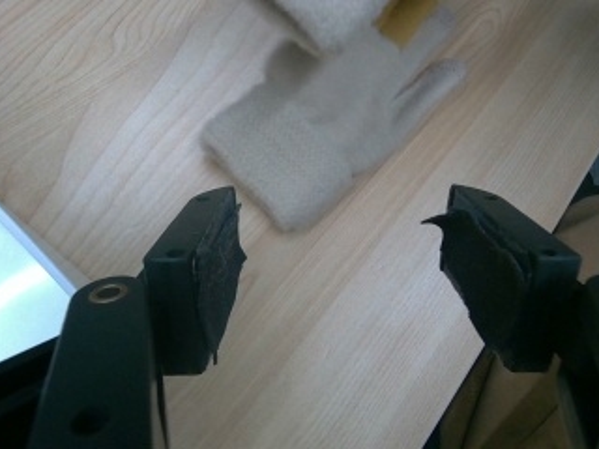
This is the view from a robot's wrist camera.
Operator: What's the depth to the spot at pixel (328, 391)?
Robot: Approximately 0.209 metres.
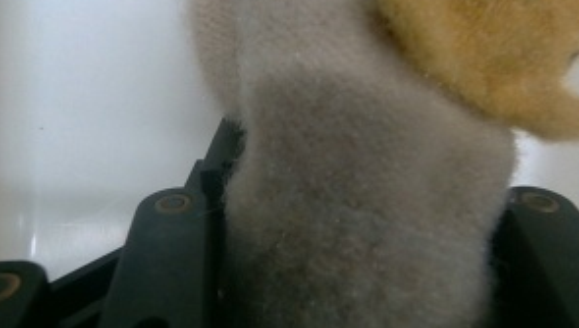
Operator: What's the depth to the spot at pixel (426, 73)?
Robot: Approximately 0.065 metres.
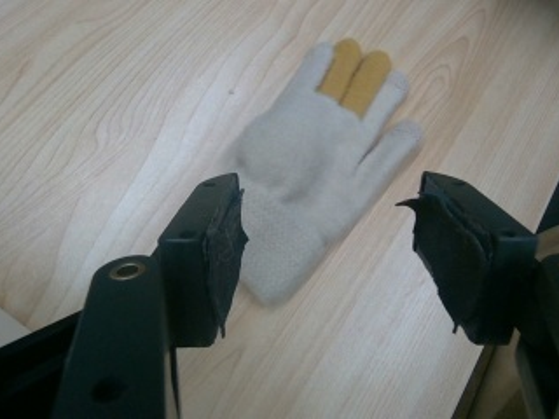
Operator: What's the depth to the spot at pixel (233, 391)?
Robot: Approximately 0.213 metres.
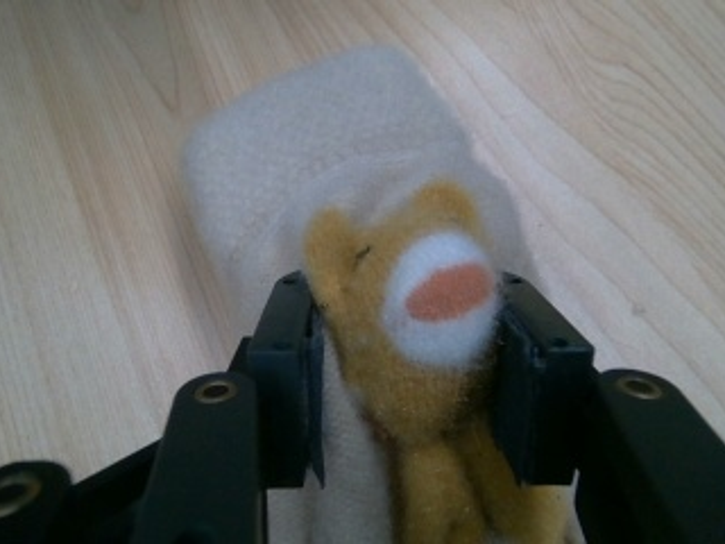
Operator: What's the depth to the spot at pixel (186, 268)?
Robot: Approximately 0.160 metres.
